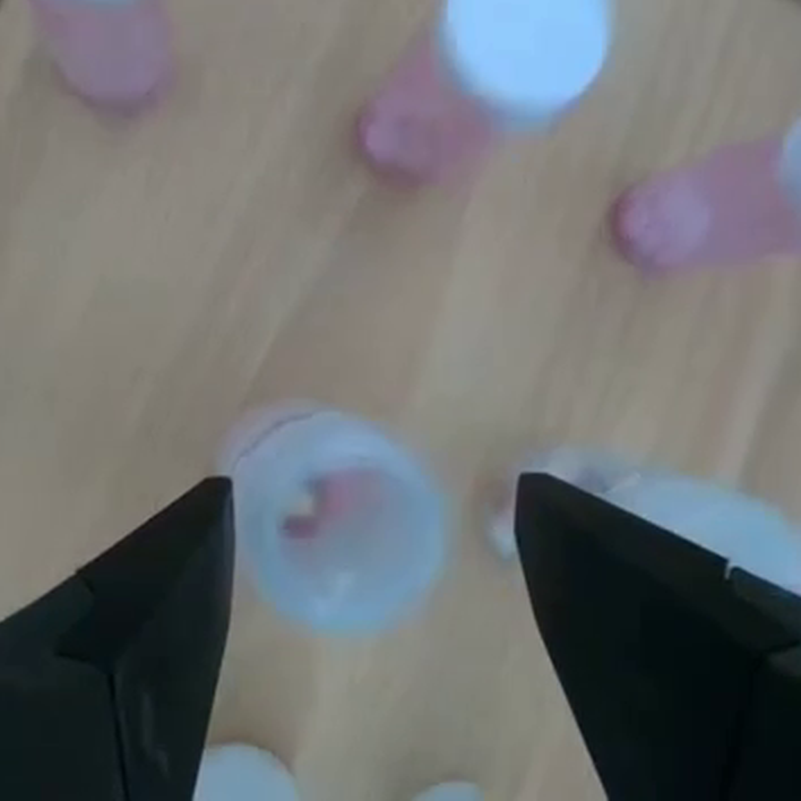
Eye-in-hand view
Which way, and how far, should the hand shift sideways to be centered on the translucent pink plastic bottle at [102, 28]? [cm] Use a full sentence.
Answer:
Compared with the fingertips, the translucent pink plastic bottle at [102, 28] sits off to the side by 4.4 cm to the left.
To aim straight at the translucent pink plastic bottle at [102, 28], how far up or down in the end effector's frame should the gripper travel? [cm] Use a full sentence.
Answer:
In the tool frame, the up-or-down offset from the tool line to the translucent pink plastic bottle at [102, 28] is 7.0 cm up.
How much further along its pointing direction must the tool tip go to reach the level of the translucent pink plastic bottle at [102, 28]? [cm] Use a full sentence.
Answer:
The axial distance from the jaws to the translucent pink plastic bottle at [102, 28] is 3.7 cm.
